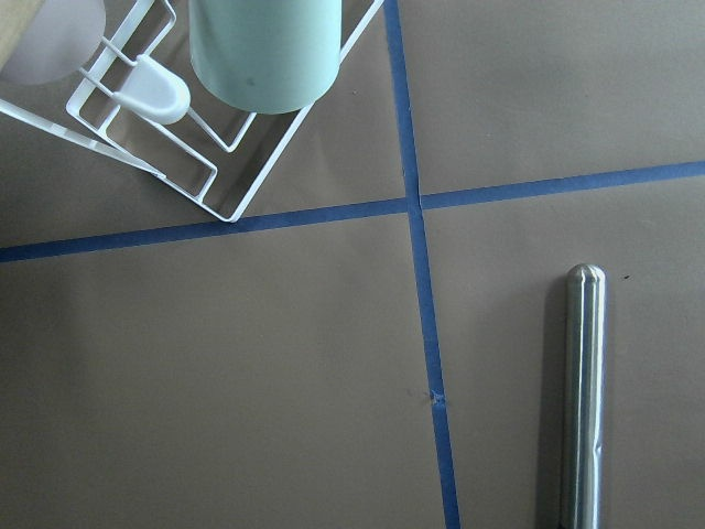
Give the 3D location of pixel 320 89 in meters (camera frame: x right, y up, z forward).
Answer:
(-0.016, 0.086, 0.248)

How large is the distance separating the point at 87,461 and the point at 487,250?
30.8 cm

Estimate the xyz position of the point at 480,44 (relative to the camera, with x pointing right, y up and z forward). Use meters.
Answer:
(0.085, 0.148, 0.341)

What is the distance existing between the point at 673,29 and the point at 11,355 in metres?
0.498

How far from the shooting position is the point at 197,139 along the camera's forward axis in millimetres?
343

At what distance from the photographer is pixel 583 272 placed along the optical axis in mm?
334

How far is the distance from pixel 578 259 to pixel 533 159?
7.4cm

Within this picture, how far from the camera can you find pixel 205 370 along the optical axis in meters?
0.348

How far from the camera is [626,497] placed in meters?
0.349

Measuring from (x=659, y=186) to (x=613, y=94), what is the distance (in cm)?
6.9

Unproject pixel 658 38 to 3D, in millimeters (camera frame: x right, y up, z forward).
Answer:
(203, 153, 340)

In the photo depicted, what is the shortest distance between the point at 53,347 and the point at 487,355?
29.5 cm

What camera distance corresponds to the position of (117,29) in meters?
0.341

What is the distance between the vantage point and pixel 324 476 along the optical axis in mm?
350

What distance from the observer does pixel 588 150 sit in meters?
0.342

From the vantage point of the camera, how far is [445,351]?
13.66 inches

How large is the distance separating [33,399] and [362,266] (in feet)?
0.798

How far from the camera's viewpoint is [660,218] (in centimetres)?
34.4
